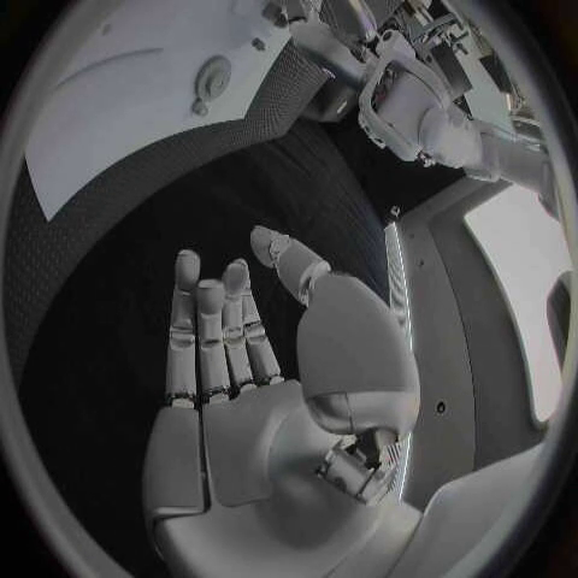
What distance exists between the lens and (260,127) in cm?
40.2

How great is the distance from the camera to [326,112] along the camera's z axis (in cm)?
100.4

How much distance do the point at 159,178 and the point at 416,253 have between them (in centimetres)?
274.8

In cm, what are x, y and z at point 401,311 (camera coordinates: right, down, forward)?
(144.4, 22.3, 168.7)

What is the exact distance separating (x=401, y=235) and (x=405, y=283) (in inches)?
39.22

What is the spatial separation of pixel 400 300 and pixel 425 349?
0.71 m

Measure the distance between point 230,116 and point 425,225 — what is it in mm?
2937

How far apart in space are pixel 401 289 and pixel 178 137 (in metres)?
2.43

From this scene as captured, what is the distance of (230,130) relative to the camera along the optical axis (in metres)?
0.30

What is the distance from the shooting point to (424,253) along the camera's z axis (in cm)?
174.7

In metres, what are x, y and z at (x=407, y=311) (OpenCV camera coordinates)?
(1.478, 0.218, 1.610)

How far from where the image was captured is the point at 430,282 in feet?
4.84

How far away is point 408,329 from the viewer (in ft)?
4.85

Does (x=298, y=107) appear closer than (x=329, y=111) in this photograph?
Yes

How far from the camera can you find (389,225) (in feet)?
9.41

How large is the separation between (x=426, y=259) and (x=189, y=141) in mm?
2541

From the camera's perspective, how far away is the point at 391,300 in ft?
6.34

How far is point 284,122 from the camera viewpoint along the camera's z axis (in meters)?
0.51

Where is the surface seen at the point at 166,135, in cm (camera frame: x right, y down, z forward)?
(-17.3, -18.0, 15.8)
